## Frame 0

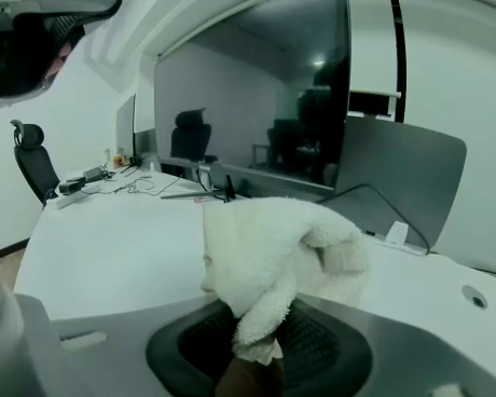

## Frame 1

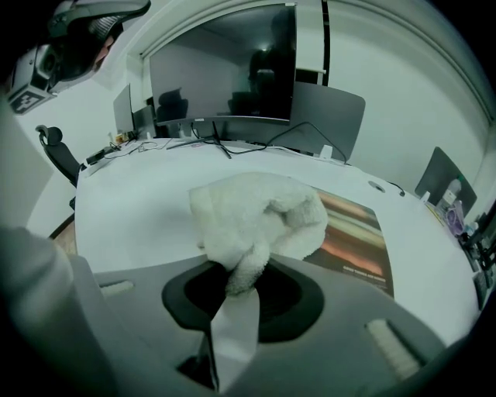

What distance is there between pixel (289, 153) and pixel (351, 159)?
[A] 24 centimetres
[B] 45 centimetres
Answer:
[A]
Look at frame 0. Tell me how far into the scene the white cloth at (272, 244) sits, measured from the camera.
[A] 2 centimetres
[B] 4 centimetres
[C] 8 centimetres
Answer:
[C]
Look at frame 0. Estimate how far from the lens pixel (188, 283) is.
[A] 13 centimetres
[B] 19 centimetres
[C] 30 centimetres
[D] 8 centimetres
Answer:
[B]
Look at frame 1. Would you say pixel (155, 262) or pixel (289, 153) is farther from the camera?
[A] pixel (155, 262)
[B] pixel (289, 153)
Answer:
[B]
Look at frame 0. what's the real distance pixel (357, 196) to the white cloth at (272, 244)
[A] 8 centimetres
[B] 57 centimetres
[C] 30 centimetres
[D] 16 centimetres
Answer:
[C]
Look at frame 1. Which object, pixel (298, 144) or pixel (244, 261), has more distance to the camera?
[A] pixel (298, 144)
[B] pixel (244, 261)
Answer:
[A]
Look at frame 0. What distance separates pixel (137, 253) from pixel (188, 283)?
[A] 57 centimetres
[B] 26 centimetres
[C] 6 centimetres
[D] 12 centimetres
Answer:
[D]
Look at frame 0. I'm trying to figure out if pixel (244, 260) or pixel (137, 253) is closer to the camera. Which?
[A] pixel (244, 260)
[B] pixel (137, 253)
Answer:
[A]
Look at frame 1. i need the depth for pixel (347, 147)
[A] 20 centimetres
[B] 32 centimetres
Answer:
[B]
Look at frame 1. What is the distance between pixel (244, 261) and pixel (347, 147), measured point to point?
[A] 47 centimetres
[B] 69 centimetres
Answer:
[A]
